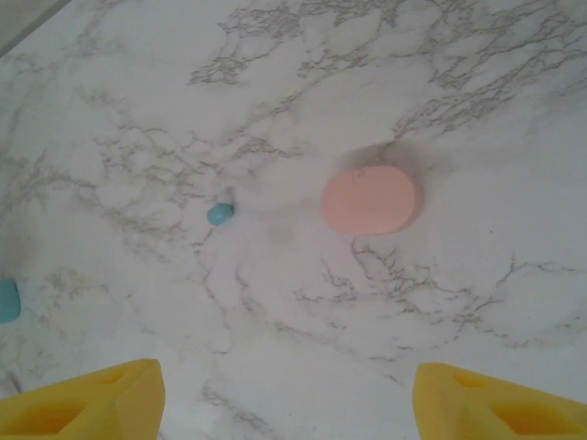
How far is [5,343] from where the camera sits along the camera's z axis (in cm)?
52.0

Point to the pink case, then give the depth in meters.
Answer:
[369, 201], 0.229 meters

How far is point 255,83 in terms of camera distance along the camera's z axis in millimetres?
312

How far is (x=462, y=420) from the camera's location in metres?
0.069

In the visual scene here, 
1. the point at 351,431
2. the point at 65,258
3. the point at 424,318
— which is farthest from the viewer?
the point at 65,258

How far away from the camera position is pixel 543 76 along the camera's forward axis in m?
0.208

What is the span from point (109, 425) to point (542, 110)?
236 millimetres

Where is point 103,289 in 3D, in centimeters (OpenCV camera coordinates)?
(-20.1, 7.4, 40.7)

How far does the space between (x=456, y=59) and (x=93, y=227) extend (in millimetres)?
383

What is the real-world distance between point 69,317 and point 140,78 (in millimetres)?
279

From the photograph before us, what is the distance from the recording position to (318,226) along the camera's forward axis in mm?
275

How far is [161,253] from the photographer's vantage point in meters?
0.361

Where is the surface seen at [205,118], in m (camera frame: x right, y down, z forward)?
(-0.077, -0.089, 0.339)

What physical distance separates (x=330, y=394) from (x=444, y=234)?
13.1 centimetres

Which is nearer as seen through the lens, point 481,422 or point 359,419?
point 481,422

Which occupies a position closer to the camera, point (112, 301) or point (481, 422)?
point (481, 422)

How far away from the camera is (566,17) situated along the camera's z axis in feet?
0.669

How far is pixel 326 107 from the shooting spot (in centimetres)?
27.6
